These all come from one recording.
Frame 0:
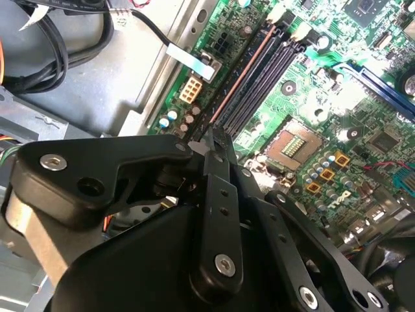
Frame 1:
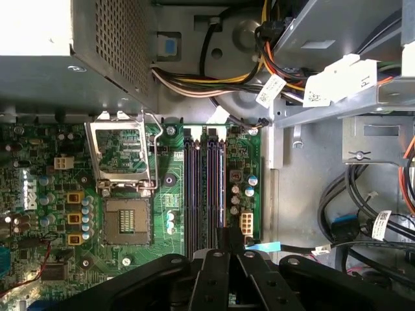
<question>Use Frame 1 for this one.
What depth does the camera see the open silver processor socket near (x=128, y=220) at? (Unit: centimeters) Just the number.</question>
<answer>22.5</answer>
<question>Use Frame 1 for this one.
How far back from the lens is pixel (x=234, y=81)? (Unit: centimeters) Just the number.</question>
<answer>22.3</answer>
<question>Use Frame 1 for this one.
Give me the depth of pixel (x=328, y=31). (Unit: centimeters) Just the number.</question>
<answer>14.6</answer>
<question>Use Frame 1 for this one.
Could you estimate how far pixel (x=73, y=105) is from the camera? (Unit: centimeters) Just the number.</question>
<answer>18.0</answer>
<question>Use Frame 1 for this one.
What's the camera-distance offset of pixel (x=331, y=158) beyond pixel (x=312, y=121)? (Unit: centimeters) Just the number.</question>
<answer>8.7</answer>
